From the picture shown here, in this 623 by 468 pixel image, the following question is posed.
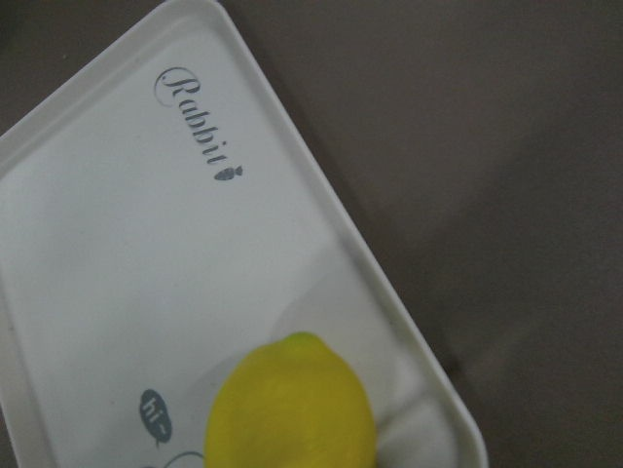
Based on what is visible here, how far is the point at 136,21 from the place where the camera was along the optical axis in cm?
29.0

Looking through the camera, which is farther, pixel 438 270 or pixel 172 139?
pixel 172 139

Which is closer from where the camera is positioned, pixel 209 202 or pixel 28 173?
pixel 209 202

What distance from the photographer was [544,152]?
7.84 inches

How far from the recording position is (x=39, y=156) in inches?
11.64

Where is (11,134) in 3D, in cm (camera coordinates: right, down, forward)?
(-19.6, -6.4, 29.2)

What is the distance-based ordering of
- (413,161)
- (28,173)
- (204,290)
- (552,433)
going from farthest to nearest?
(28,173) > (204,290) > (413,161) > (552,433)

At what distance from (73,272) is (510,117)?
0.26 metres

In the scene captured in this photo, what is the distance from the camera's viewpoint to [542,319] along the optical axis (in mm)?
188

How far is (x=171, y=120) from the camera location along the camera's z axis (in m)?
0.27

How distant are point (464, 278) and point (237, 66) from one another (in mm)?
170

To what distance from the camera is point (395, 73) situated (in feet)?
0.75

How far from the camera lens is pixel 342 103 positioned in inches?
9.23

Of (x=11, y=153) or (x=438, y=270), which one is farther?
(x=11, y=153)

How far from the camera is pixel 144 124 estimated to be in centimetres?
27.2

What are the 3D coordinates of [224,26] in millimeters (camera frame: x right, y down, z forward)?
(-51, -119, 260)

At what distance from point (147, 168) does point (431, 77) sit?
6.57 inches

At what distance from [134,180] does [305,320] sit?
134 millimetres

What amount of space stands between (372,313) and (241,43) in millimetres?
162

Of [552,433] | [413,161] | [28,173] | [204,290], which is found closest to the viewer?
[552,433]

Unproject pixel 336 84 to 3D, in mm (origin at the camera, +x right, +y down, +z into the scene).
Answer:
(12, -78, 238)

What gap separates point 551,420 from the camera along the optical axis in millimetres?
181

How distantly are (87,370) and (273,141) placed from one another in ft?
0.55
